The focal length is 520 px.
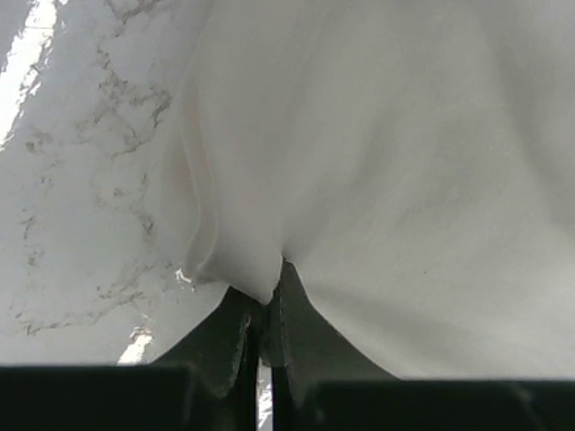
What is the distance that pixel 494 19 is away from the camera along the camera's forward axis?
0.12 metres

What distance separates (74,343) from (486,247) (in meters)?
0.13

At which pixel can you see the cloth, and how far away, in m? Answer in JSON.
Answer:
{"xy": [409, 132], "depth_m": 0.136}

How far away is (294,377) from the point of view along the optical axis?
0.07 meters

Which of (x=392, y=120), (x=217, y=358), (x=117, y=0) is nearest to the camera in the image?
(x=217, y=358)

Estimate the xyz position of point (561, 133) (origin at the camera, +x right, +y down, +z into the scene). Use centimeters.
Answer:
(7.4, -2.2, 14.2)

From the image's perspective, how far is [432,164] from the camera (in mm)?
141

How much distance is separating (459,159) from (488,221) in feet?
0.08

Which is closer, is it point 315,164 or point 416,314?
point 315,164

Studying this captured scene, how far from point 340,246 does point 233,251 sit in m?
0.03

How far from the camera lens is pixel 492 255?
6.20 inches

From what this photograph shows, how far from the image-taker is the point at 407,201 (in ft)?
0.47

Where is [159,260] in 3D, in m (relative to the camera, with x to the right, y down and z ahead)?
(-0.036, 0.013, 0.144)

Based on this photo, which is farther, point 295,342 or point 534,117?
point 534,117

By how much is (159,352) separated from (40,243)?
5.1 cm

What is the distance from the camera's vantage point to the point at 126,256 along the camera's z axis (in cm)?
14.1

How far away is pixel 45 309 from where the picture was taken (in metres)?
0.14

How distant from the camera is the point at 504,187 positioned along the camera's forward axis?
0.15m
